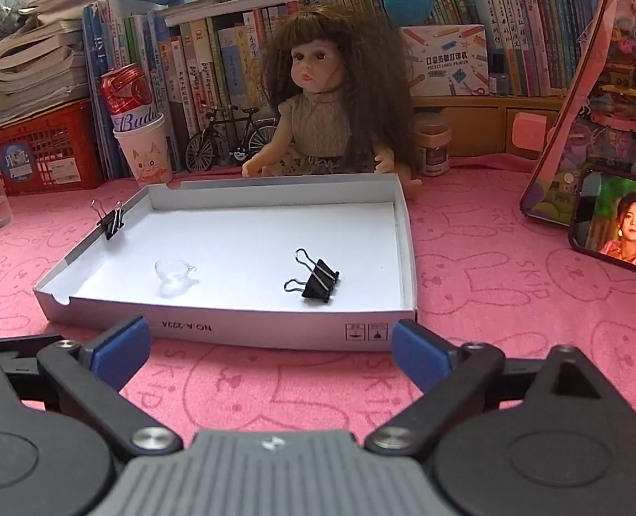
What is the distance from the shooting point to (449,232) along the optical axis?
388 mm

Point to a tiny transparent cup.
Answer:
[172, 271]

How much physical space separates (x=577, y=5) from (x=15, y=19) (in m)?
0.988

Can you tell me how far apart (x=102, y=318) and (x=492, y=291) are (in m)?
0.305

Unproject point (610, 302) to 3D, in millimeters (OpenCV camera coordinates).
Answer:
(238, 42, 270)

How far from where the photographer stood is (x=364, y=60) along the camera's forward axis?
0.404 m

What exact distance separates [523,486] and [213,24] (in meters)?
0.631

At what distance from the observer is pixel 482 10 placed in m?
0.462

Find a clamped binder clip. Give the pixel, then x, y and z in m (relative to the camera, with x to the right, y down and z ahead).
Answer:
[111,219], at (-0.217, -0.039, 0.395)

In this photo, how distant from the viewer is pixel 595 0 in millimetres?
419

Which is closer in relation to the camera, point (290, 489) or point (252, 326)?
point (290, 489)

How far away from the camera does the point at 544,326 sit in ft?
0.869

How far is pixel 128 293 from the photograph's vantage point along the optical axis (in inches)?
13.24

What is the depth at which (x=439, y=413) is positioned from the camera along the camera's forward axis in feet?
0.221

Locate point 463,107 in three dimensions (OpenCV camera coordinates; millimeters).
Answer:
(201, -197, 505)

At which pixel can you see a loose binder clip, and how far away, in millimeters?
[317,280], 318 millimeters

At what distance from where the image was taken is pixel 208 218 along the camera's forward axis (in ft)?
1.485

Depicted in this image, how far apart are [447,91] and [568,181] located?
9.14 inches

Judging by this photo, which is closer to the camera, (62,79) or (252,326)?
(252,326)

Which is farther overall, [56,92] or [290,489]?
[56,92]
